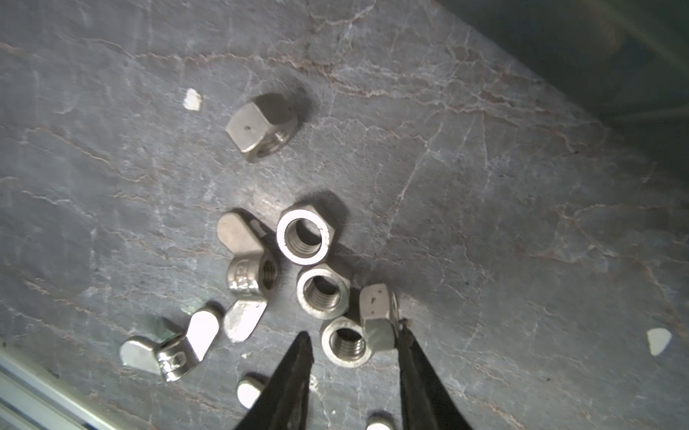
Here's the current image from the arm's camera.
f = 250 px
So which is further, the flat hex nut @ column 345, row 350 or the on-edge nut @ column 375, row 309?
The flat hex nut
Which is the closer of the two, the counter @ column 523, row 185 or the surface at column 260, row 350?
The counter @ column 523, row 185
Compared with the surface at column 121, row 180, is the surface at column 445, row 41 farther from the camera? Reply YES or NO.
NO
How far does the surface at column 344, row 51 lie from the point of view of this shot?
9.4cm
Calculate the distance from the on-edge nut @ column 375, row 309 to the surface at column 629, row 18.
12.4cm
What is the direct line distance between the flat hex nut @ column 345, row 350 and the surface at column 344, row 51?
12.3cm
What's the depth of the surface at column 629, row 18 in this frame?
7.4cm
